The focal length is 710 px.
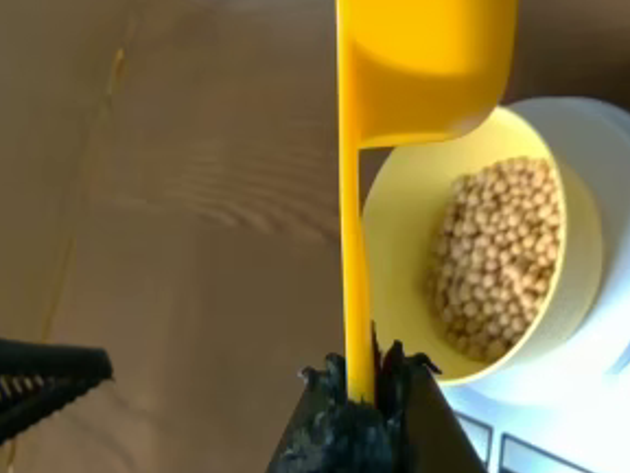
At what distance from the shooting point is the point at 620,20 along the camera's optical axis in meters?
0.343

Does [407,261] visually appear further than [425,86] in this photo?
Yes

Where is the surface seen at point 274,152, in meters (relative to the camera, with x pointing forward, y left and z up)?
(0.596, 0.033, 0.071)

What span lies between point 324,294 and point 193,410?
19.0 centimetres

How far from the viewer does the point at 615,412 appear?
0.287m

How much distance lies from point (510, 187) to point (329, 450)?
26.4cm

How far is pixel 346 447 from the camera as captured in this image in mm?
77

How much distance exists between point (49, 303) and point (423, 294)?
0.755 metres

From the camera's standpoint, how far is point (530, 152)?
305mm

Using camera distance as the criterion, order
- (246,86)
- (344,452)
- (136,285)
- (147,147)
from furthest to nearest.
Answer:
(147,147), (136,285), (246,86), (344,452)

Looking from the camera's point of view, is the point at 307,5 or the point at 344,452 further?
the point at 307,5

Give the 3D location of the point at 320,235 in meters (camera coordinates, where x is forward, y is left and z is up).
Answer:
(0.519, -0.005, 0.002)

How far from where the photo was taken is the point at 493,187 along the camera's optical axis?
0.328 metres

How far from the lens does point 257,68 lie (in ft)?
2.147

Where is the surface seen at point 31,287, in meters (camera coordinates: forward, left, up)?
(0.965, 0.372, -0.066)

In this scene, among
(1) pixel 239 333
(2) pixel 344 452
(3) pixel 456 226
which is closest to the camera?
(2) pixel 344 452

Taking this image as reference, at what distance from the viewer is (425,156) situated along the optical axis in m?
0.334

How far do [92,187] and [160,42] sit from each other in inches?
8.69

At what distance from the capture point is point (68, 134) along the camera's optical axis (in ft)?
3.177

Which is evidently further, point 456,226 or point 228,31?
point 228,31

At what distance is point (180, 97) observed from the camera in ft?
2.584

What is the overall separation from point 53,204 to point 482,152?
0.771 meters
